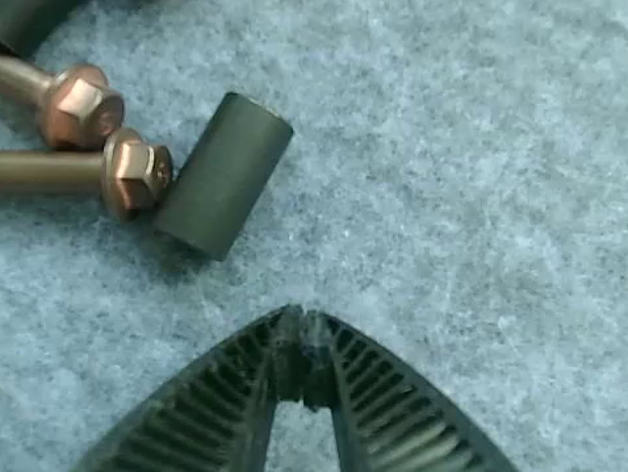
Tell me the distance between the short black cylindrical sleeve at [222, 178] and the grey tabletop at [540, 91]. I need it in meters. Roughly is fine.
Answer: 0.08 m.
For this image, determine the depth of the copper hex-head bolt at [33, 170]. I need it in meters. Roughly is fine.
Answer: 0.13 m.
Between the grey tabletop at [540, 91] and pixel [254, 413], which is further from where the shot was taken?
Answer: The grey tabletop at [540, 91].
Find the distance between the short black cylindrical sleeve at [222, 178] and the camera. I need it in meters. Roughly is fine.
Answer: 0.12 m.
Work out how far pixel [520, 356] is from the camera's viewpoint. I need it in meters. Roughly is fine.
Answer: 0.13 m.
